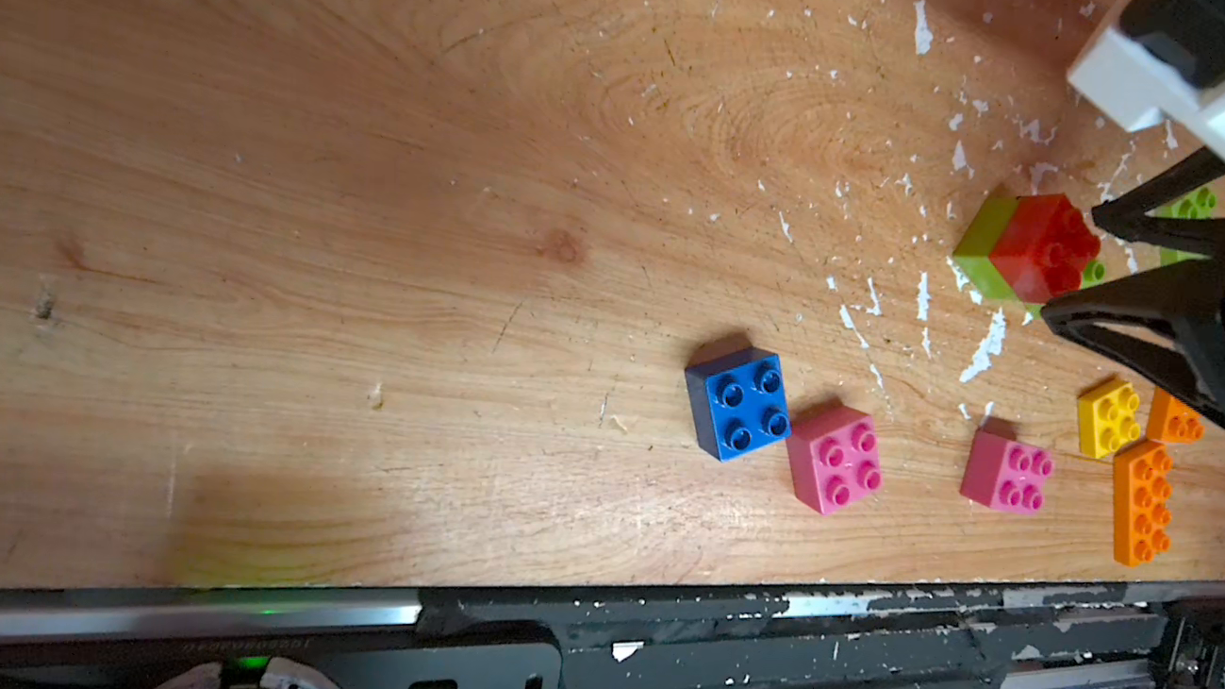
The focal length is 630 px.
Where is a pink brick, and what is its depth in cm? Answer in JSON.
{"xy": [832, 448], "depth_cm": 25.1}
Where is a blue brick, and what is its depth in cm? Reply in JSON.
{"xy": [737, 385], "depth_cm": 22.9}
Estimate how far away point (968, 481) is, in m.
0.312
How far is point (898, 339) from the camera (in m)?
0.285
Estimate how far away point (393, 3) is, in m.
0.187
